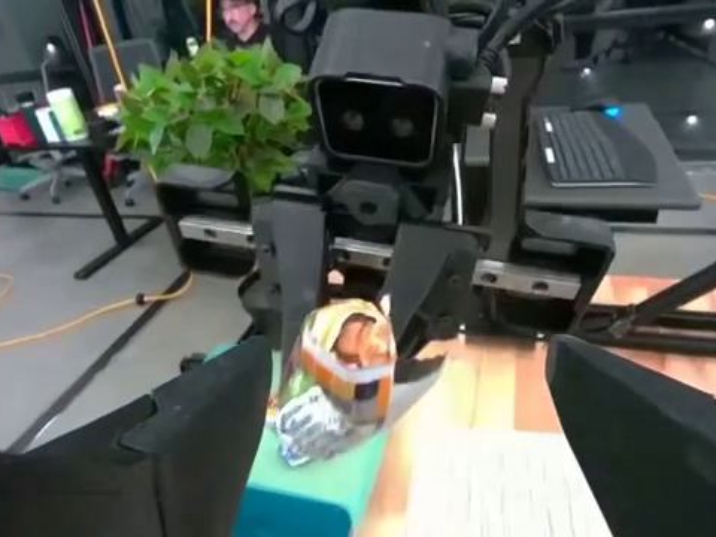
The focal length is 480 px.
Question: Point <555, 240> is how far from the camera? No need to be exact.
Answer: 0.2 metres

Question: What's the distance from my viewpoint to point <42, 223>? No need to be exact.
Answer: 3.6 metres

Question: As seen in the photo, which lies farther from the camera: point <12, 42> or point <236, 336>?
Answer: Point <12, 42>

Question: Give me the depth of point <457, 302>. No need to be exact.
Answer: 0.2 metres

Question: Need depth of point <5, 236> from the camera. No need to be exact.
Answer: 3.5 metres

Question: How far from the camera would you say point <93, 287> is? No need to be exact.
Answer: 2.7 metres

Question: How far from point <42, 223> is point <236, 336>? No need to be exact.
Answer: 2.4 metres

